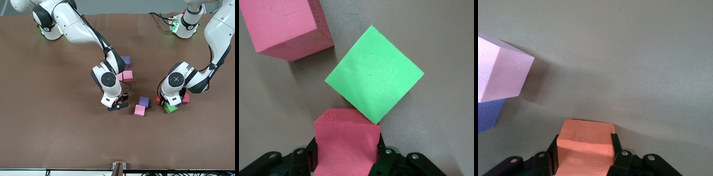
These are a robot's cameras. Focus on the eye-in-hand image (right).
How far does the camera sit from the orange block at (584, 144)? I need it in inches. Maybe 5.3 inches.
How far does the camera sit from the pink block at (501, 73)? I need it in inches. Maybe 5.9 inches.
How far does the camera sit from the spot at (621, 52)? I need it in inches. Maybe 7.1 inches.
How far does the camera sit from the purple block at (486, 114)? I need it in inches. Maybe 7.1 inches.
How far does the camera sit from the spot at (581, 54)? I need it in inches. Maybe 7.4 inches.
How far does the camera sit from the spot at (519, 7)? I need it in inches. Maybe 7.6 inches.
